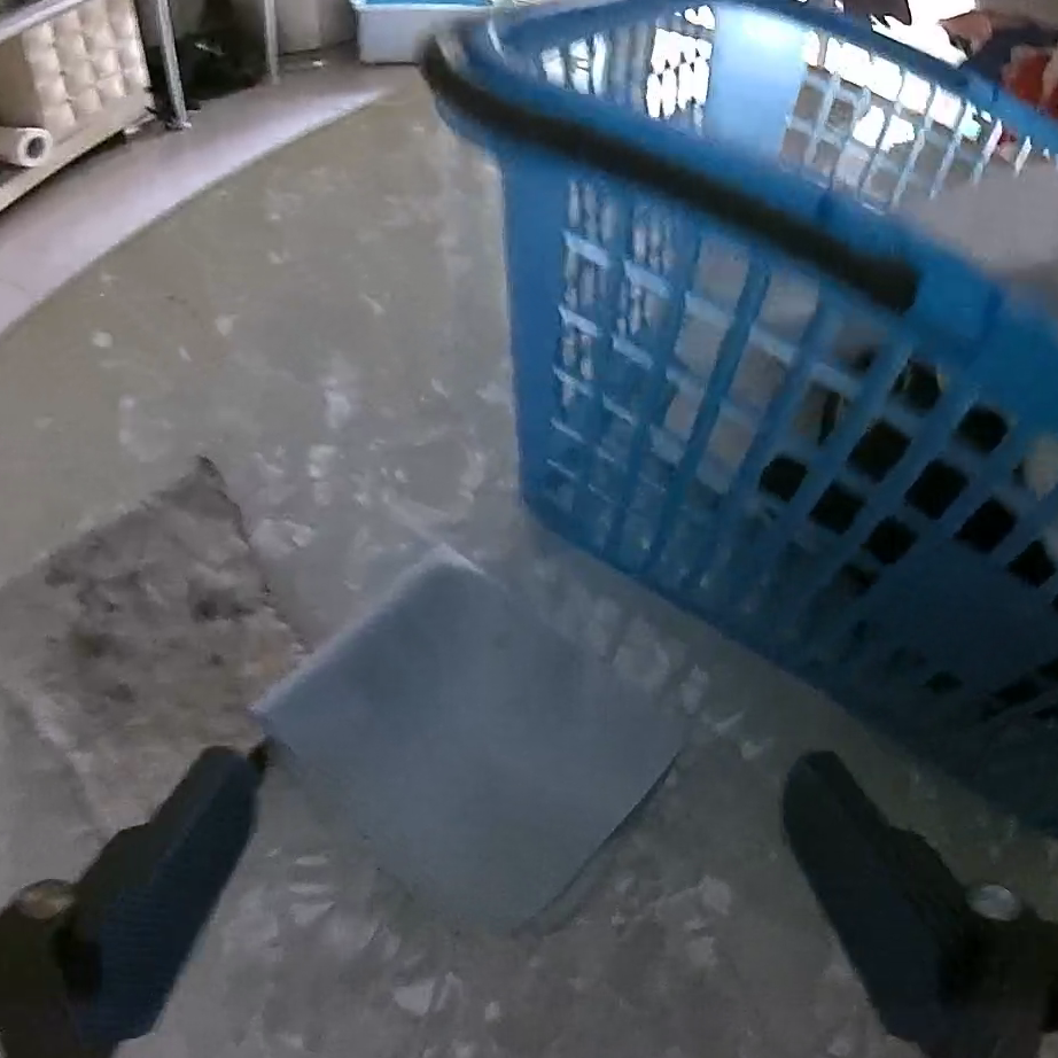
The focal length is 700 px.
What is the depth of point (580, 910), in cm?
14.4
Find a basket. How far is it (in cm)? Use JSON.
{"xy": [743, 483], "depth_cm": 12.6}
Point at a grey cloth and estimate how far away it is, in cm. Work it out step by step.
Location: (481, 747)
Edges: (343, 631), (597, 849)
Size in the image = √((597 - 343)² + (849 - 631)²) = 335 px
Actual size ≈ 8.0 cm
Depth = focal length × actual size / size in the image = 700 × 8.0 / 335 = 16.7 cm
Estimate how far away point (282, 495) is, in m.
0.199
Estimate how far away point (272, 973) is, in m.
0.130
